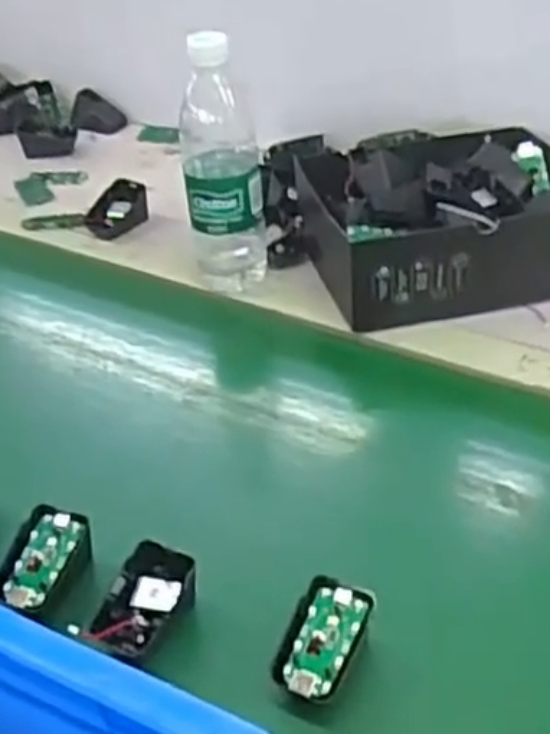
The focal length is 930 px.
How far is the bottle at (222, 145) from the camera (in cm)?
81.4
